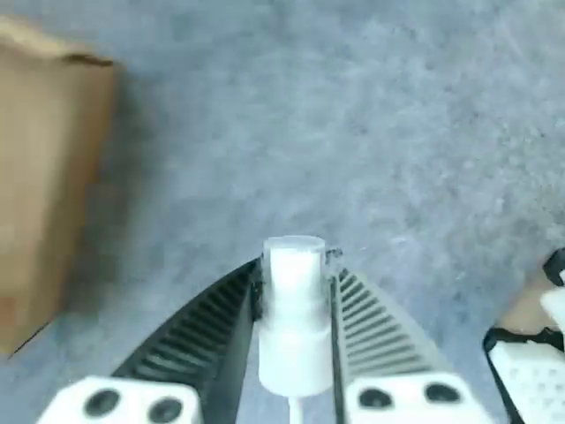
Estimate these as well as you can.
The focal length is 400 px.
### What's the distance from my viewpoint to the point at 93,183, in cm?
20.7 cm

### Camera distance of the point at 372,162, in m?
0.190 m

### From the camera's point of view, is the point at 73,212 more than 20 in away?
Nope

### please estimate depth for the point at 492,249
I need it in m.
0.198 m

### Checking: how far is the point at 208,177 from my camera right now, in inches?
7.8 in

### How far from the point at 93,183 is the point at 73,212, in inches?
0.7 in

